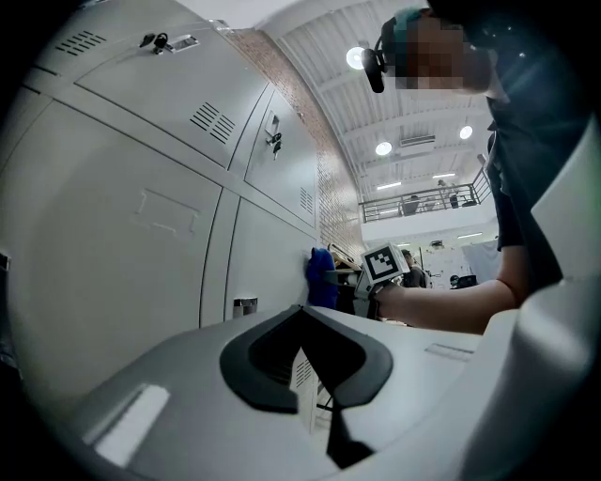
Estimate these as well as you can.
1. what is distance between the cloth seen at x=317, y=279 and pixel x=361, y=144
Roughly 515 cm in a straight line.
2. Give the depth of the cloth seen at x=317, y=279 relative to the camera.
35 cm, roughly.
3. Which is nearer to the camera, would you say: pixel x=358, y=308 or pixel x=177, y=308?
Pixel x=177, y=308 is the nearer one.
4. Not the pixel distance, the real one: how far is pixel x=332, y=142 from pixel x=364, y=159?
I get 205 cm.
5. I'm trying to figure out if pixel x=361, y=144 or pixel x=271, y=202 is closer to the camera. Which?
Pixel x=271, y=202 is the nearer one.
